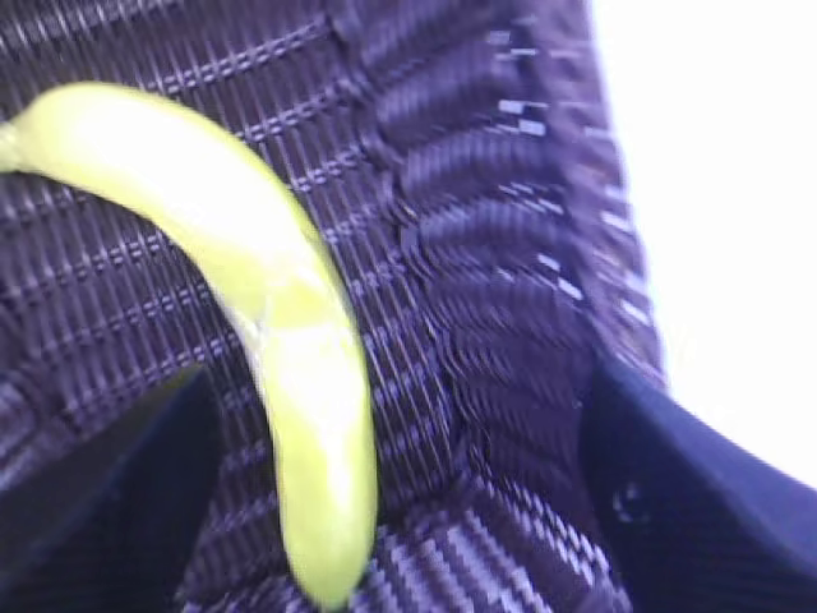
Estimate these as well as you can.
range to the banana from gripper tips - 12.3 cm
